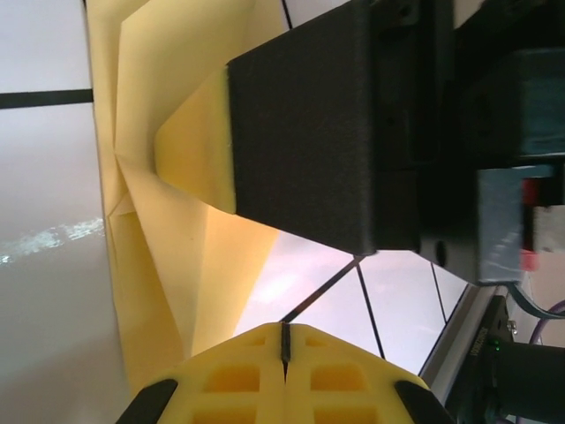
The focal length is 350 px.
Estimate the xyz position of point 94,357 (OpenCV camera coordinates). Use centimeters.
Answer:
(-5.1, 3.9, 9.5)

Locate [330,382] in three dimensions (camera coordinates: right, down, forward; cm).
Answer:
(1.0, 3.5, 7.3)

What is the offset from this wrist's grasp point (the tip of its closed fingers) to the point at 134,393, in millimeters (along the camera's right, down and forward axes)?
(-44, 18, 7)

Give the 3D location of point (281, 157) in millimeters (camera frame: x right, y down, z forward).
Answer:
(0, -13, 80)

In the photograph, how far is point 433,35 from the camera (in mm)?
73

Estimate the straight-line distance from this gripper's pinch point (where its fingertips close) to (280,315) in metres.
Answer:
0.06

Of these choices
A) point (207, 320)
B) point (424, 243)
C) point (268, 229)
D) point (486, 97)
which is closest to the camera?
point (486, 97)

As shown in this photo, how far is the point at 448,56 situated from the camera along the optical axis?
0.07 m

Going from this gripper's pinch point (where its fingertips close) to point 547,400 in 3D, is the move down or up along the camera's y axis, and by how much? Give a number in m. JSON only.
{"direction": "down", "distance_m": 0.113}

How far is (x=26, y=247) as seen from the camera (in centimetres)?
8.6

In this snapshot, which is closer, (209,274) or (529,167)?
(529,167)

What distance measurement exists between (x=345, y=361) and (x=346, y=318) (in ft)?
0.38

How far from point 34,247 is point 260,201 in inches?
2.32

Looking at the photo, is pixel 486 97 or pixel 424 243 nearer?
pixel 486 97

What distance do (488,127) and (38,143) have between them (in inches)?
4.15

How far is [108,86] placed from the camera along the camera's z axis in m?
0.10

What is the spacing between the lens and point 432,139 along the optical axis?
0.08m

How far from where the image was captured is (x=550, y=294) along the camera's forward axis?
549 millimetres

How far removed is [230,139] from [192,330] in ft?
0.23

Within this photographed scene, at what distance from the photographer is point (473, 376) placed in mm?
293

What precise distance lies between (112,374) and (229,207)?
6.0cm

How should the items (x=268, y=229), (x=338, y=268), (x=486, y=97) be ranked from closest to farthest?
1. (x=486, y=97)
2. (x=268, y=229)
3. (x=338, y=268)

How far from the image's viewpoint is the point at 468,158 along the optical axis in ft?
0.23

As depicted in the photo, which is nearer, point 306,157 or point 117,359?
point 306,157

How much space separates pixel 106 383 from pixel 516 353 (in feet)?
1.11

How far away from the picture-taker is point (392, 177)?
0.08 meters

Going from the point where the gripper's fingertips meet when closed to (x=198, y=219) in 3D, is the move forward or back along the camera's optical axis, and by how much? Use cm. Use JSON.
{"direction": "forward", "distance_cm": 3.0}
